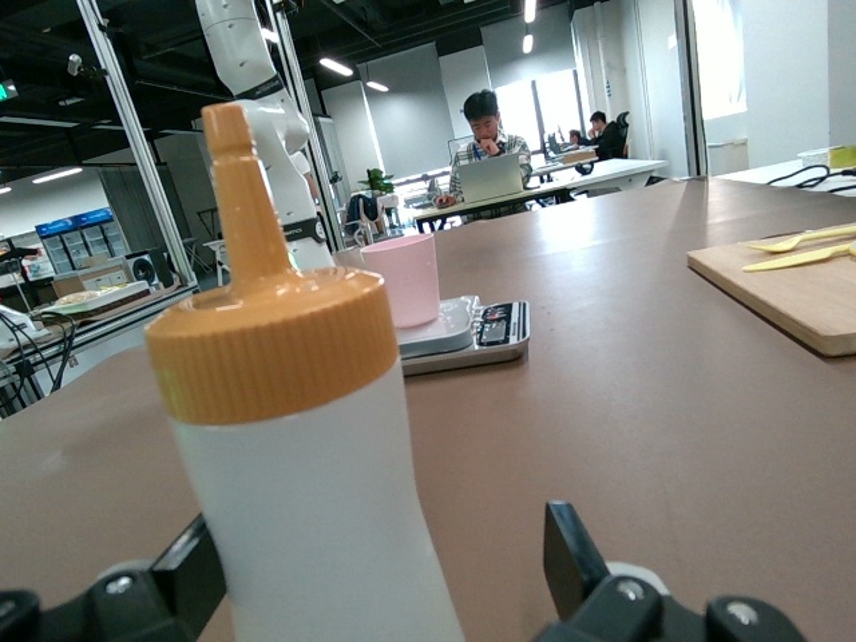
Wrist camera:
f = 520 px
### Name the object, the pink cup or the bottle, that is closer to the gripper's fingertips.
bottle

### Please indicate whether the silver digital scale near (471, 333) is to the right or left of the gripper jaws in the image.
right

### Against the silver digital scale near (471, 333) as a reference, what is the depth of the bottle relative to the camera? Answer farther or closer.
closer

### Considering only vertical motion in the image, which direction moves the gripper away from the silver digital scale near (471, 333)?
down

